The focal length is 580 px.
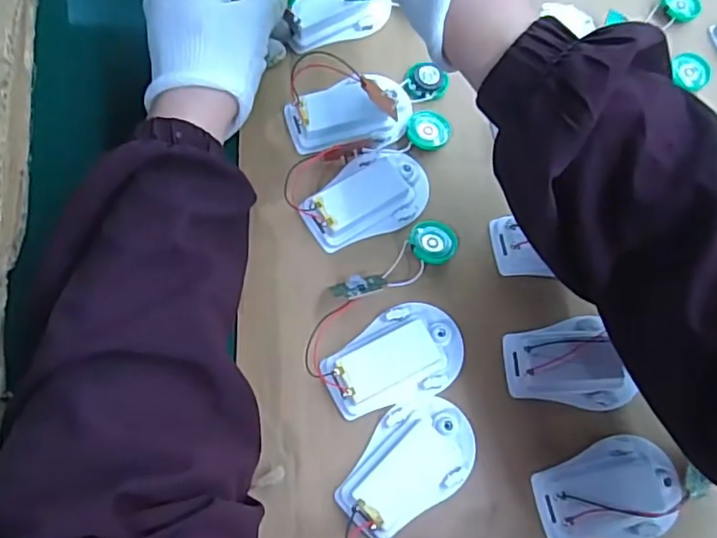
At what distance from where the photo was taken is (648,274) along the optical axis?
0.24 metres

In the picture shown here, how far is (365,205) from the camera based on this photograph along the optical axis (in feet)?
1.15

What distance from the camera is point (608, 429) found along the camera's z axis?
33.3cm

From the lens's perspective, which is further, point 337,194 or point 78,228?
point 337,194

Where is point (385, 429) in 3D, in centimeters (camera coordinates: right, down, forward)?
(1.5, 8.8, 32.0)

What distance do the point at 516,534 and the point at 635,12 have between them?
36.4 cm

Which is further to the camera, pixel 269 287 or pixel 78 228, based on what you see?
pixel 269 287

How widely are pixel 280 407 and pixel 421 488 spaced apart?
3.45 inches

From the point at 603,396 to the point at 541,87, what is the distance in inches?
7.32

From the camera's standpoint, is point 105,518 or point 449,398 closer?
point 105,518

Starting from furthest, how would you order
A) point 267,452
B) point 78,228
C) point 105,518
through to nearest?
point 267,452 → point 78,228 → point 105,518

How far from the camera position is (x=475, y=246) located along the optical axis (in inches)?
14.37

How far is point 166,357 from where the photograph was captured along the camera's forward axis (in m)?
0.27

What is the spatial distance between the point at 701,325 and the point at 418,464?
6.15 inches

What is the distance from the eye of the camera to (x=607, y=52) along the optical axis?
23.5cm

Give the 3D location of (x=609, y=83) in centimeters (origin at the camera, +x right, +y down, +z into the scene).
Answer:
(10.0, -7.4, 23.3)

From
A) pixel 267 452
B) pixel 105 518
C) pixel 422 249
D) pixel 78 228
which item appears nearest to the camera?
pixel 105 518

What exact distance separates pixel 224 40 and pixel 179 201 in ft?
0.32

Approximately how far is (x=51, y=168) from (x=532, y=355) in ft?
1.02

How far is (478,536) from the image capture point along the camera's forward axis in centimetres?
31.2

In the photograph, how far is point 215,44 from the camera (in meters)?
0.31

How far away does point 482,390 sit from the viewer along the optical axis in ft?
1.10

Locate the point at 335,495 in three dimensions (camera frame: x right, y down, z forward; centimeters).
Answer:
(-1.2, 12.0, 31.1)
